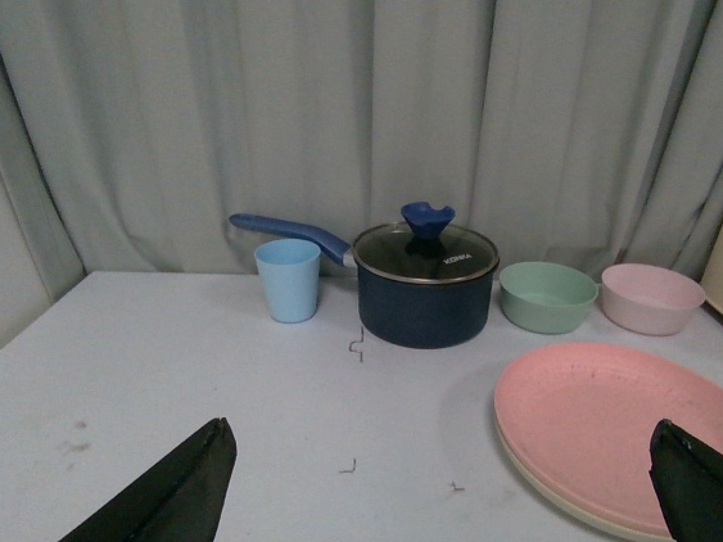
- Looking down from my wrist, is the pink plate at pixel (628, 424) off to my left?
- No
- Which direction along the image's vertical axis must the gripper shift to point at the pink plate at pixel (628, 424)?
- Down
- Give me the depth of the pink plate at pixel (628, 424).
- Approx. 18.4 inches
